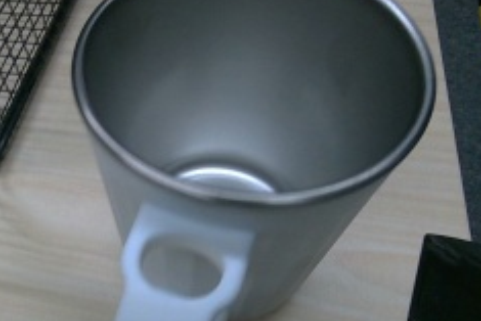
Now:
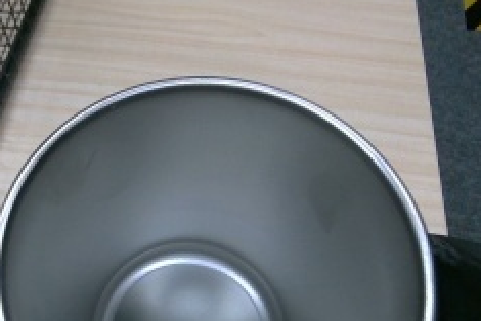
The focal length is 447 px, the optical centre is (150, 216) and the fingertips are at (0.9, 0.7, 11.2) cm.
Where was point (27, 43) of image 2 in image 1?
[72, 6]
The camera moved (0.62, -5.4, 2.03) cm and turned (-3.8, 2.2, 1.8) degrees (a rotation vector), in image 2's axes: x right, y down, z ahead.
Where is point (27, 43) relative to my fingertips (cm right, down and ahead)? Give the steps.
Same point in image 1: (72, 6)
Lens distortion: small
Without the rotation = (72, 6) rotated by (3.8, -2.2, -1.8) degrees = (44, -30)
Parallax in y = -30 - 43 = -73 px
Pixels from centre = -30 - 216 = -246 px
Depth = (focal length × move down - pixels from centre × move ahead) / parallax = (447 × (-5.4) - (-246) × 2.03) / (-73) = (-2413.8 - (-499.38)) / (-73) = -1914.42 / (-73) = 26.2 cm
Right of the camera = (x - centre x) × depth / focal length = (27 - 150) × 26.2 / 447 = -7.2 cm
Down from the camera = (y - centre y) × depth / focal length = (43 - 216) × 26.2 / 447 = -10.1 cm
Offset = (right, down, depth) - fingertips = (-7.2, -10.1, 26.2) - (0.9, 0.7, 11.2) = (-8.1, -10.8, 15.0) cm
Between the fingers? no
